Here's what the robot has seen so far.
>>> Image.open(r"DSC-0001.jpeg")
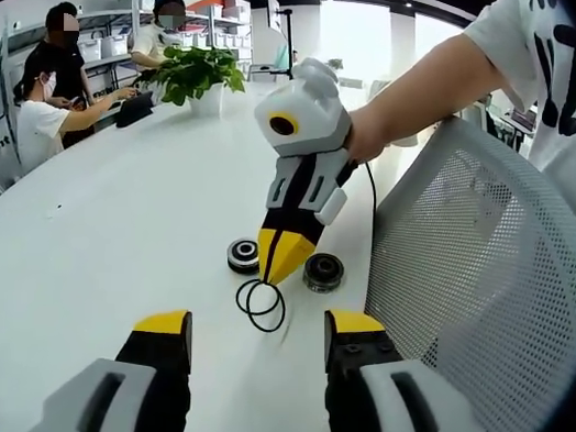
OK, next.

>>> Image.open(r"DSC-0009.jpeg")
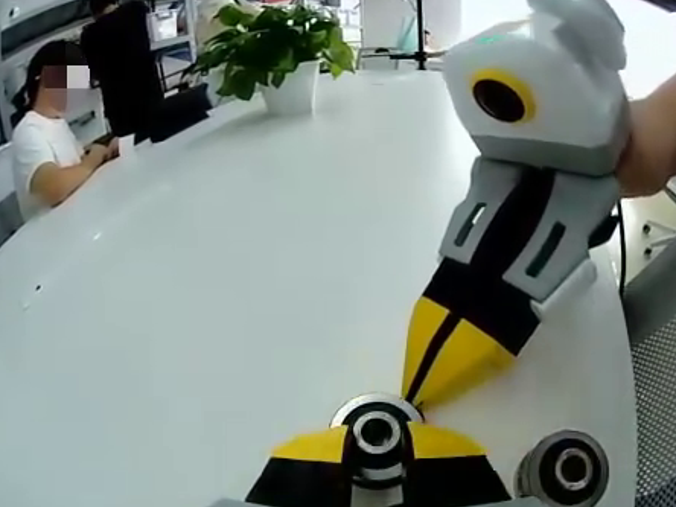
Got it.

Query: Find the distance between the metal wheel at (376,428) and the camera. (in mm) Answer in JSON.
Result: {"estimate_mm": 119}
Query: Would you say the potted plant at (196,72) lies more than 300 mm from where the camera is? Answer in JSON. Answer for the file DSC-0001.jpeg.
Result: {"estimate": true}
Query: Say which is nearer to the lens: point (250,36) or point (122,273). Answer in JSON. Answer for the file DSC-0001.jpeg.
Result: {"estimate": "point (122,273)"}
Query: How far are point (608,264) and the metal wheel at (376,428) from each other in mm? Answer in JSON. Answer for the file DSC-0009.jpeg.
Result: {"estimate_mm": 233}
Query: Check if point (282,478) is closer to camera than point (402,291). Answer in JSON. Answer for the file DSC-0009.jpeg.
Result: {"estimate": true}
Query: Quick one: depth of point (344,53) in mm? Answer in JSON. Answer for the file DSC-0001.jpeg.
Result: {"estimate_mm": 3806}
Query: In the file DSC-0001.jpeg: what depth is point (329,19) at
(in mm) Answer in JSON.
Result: {"estimate_mm": 3507}
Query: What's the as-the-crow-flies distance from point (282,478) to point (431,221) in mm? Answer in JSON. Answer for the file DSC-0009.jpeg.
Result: {"estimate_mm": 241}
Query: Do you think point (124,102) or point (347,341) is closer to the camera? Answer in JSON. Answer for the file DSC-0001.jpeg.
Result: {"estimate": "point (347,341)"}
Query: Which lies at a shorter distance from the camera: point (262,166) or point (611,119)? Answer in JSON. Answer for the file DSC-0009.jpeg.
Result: {"estimate": "point (611,119)"}
